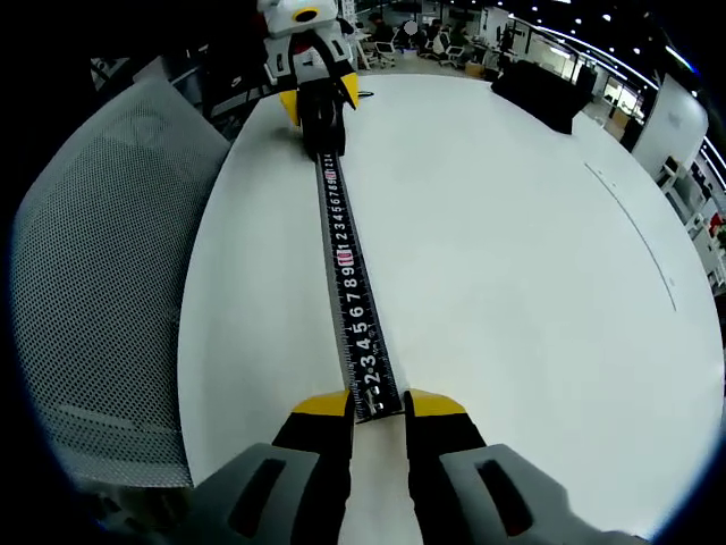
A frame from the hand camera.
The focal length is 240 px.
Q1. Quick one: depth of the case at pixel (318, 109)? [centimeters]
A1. 20cm

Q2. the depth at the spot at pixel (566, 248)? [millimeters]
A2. 175mm

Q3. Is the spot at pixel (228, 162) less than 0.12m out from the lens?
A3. no

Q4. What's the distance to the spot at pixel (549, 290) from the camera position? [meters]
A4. 0.15m

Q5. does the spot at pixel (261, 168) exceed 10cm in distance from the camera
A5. yes

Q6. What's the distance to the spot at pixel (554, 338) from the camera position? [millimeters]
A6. 136mm

